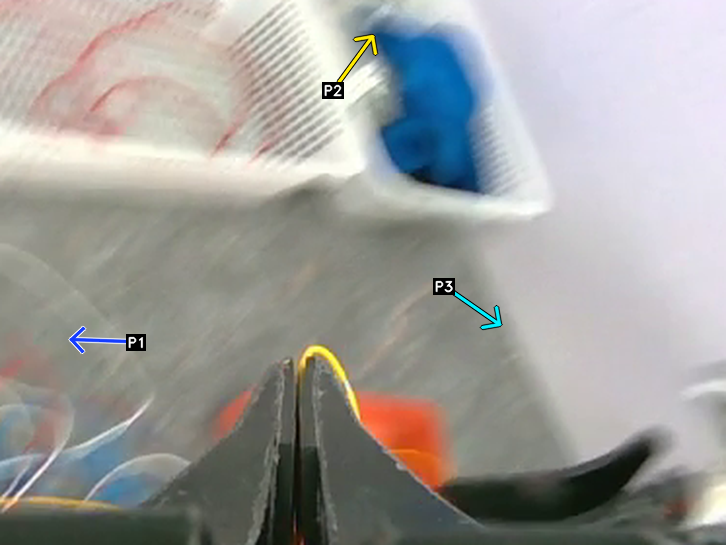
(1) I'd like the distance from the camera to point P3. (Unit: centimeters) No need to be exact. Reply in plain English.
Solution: Point P3 lies at roughly 91 centimetres from the camera.
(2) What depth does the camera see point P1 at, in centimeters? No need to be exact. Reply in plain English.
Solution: The range from the camera to point P1 is 54 centimetres.
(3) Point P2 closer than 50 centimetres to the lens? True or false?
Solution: false
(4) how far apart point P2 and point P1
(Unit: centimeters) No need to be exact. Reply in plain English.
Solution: Point P1 lies at a distance from point P2 of about 47 centimetres.
